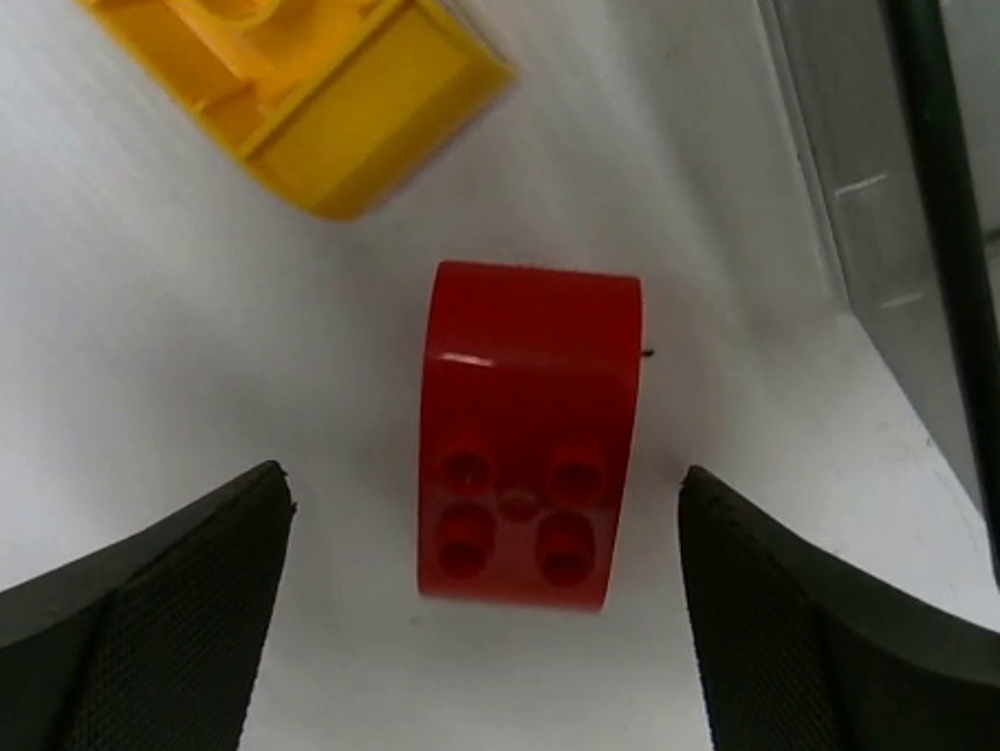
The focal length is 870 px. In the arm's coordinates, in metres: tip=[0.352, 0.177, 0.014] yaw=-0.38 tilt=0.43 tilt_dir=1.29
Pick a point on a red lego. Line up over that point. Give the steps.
Red lego: pixel (531, 364)
Spot straight below the gripper: (479, 485)
Gap right in the image ~ 0.009 m
Gap up in the image ~ 0.029 m
Image right, in the arm's axes = (cos(yaw), sin(yaw)) = (cos(-0.38), sin(-0.38)) = (0.929, -0.371)
Image up, in the arm's axes = (-sin(yaw), cos(yaw)) = (0.371, 0.929)
Move = gap right * image right + gap up * image up = 0.009 * (0.929, -0.371) + 0.029 * (0.371, 0.929) = (0.019, 0.024) m
New position = tip + move = (0.352, 0.177) + (0.019, 0.024) = (0.371, 0.201) m
Length of the move = sqrt(0.019**2 + 0.024**2) = 0.031 m
Lined up before the move (within 0.02 m)? 0.031 >= 0.02, so no
